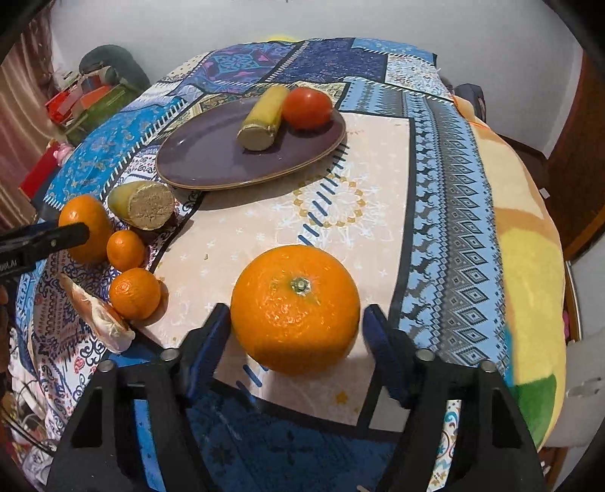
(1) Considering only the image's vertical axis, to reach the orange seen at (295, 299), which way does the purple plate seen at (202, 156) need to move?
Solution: Down.
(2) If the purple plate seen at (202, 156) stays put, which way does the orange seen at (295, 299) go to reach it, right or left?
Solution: Left.
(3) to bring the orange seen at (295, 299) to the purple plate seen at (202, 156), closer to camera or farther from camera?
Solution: Farther.
